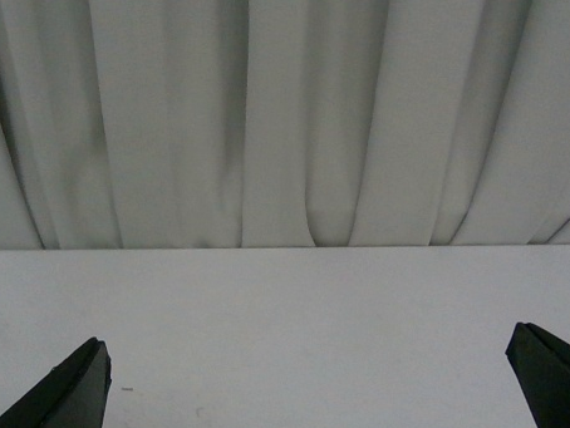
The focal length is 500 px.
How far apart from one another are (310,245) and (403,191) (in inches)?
4.97

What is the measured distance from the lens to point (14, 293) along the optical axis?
514 millimetres

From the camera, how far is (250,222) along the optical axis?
0.573 meters

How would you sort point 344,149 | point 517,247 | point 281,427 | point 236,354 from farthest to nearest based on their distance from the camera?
point 517,247, point 344,149, point 236,354, point 281,427

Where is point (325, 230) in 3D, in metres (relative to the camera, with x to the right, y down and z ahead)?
(0.047, 0.020, 0.595)

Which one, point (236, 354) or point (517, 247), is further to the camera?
point (517, 247)

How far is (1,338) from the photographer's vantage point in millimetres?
458

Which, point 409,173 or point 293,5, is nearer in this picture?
point 293,5

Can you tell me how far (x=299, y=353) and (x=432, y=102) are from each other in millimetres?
267

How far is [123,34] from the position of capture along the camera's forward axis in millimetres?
430

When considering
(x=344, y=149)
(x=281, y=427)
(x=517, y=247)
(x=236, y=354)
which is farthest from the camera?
(x=517, y=247)

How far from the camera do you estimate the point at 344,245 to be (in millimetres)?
612

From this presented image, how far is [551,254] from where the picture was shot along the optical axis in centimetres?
61.6

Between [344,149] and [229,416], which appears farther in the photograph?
[344,149]

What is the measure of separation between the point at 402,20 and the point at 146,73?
231 millimetres

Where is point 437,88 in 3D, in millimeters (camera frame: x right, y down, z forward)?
(141, -116, 478)

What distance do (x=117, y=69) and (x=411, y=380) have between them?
0.381 m

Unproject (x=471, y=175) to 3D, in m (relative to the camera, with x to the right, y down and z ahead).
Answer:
(0.200, -0.042, 0.556)

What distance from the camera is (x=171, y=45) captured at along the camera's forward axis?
444 millimetres

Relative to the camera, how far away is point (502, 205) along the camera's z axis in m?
0.573

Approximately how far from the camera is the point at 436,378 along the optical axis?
44.1 cm

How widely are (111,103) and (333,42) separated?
0.216m

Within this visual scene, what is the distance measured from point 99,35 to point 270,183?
219mm
